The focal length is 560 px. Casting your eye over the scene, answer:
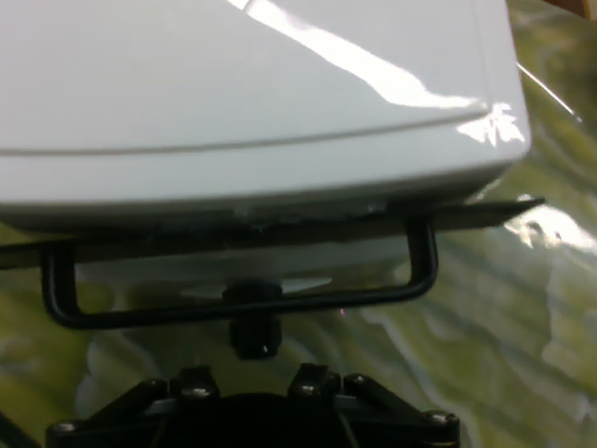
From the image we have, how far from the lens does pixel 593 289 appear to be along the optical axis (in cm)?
36.0

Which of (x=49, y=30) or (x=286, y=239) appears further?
(x=286, y=239)

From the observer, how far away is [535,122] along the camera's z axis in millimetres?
384

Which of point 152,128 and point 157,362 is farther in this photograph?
point 157,362

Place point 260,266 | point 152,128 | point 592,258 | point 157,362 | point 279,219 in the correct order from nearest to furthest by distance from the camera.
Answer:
point 152,128, point 279,219, point 260,266, point 157,362, point 592,258

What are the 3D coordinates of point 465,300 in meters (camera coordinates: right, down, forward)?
(0.103, 0.047, 0.355)

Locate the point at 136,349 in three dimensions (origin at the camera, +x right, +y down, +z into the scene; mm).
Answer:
(-99, 76, 339)

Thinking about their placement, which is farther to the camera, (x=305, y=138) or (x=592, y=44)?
(x=592, y=44)

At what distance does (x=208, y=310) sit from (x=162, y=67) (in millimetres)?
79

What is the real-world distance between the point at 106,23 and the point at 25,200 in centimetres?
5.8

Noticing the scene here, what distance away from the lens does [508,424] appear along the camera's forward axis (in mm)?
339

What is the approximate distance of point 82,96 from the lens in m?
0.16

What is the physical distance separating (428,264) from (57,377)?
250 millimetres

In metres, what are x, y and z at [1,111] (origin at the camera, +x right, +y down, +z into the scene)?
(-0.086, -0.033, 0.158)

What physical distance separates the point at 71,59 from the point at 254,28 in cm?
5.5

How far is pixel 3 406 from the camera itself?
1.076 feet

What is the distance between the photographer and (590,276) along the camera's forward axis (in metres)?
0.36

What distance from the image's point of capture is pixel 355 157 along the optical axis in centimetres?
16.0

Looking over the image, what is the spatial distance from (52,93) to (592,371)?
33.5cm

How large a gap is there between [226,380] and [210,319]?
16.2 centimetres

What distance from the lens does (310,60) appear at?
16.3cm

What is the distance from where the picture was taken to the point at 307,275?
0.28m

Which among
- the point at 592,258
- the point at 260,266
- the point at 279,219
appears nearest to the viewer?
the point at 279,219
